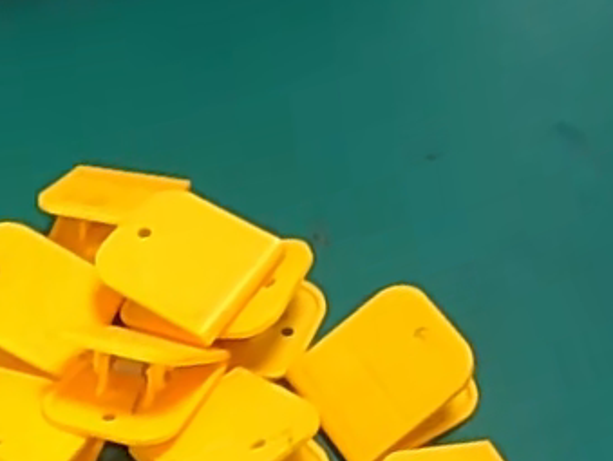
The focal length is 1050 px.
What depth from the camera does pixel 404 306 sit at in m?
0.358

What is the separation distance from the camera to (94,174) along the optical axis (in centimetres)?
40.9

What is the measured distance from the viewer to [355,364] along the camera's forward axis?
358mm

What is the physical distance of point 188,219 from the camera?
376 mm

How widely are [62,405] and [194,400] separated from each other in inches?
1.69

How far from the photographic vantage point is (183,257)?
0.368 metres

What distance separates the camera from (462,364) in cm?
34.1

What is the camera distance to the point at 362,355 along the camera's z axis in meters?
0.359

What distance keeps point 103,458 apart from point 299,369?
0.238 feet

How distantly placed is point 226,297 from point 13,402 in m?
0.078

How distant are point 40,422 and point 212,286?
7.3 centimetres

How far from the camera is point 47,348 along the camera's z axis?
0.362 meters

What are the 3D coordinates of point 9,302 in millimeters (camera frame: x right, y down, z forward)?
(-103, 25, 364)

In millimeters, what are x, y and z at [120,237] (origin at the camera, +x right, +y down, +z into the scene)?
(-66, 3, 372)

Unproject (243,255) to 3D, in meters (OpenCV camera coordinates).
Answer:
(-0.022, 0.009, 0.368)

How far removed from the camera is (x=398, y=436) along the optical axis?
33.9 centimetres

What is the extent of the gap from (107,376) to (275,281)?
0.066m
